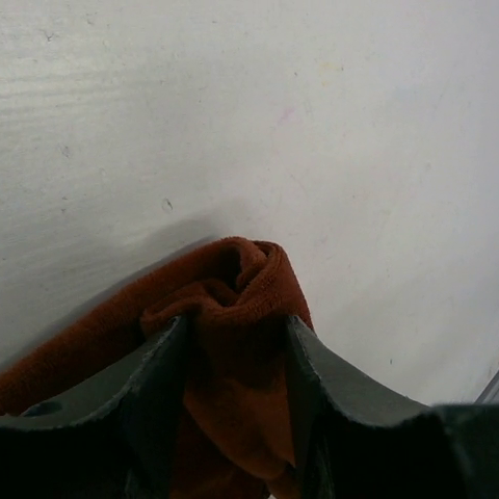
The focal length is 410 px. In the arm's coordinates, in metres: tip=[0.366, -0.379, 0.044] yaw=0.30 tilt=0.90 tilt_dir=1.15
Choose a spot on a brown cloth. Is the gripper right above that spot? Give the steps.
Brown cloth: at (237, 288)
Spot straight below the gripper: (237, 319)
Error right in the image ≈ 0.002 m
Error up in the image ≈ 0.011 m
Image right, in the arm's axes = (cos(yaw), sin(yaw)) = (cos(0.30), sin(0.30)) = (0.955, 0.296)
Image up, in the arm's axes = (-sin(yaw), cos(yaw)) = (-0.296, 0.955)
Move = error right × image right + error up × image up = 0.002 × (0.955, 0.296) + 0.011 × (-0.296, 0.955) = (-0.001, 0.011) m
Target = tip + move = (0.366, -0.379) + (-0.001, 0.011) = (0.365, -0.368) m
Distance to move = √((-0.001)² + 0.011²) = 0.011 m
Lined up (within 0.02 m)? 0.011 < 0.02, so yes
